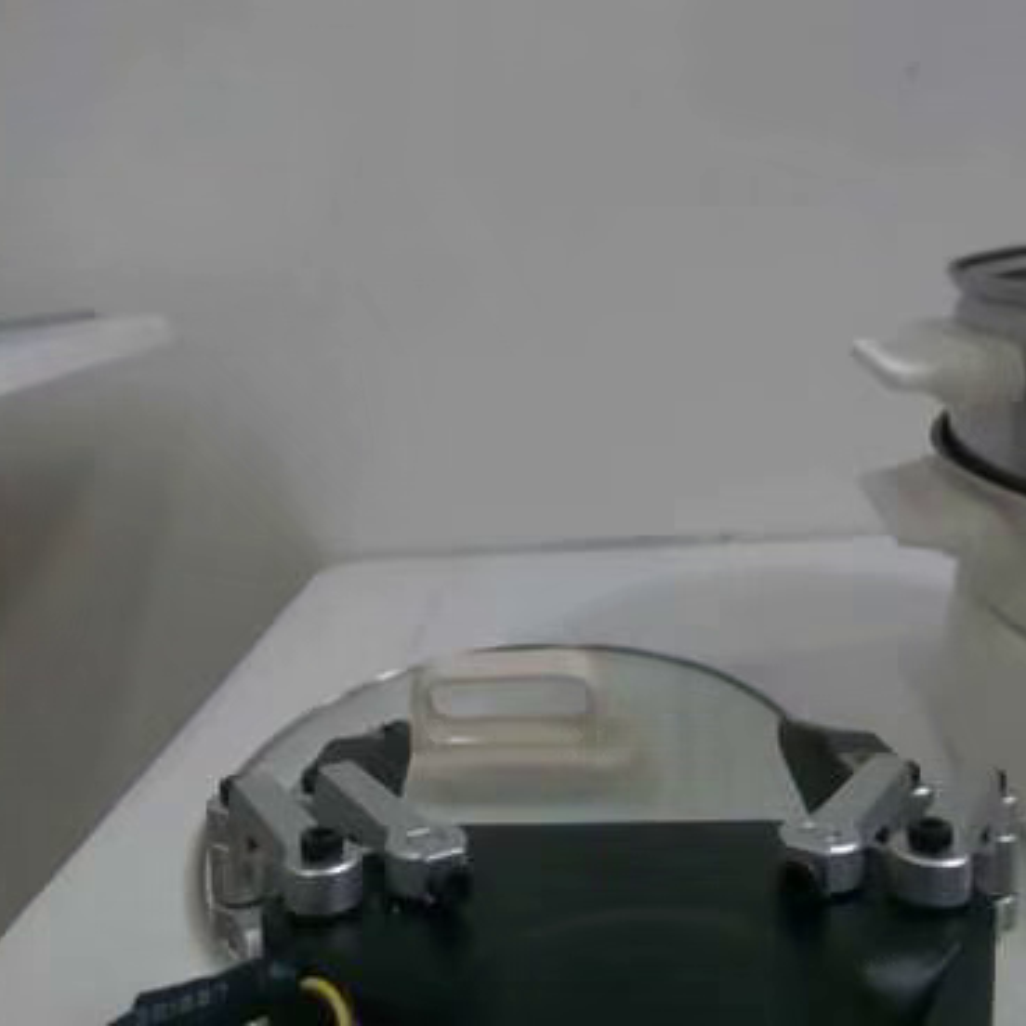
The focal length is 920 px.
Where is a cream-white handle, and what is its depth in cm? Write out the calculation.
Location: (946, 361)
Opposite edges: (862, 363), (1021, 363)
Apparent size = 1021 - 862 = 159 px
Physical size ≈ 5.4 cm
Depth = focal length × physical size / apparent size = 920 × 5.4 / 159 = 31.2 cm
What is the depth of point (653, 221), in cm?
64.6
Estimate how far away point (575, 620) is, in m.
0.602
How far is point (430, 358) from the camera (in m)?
0.691
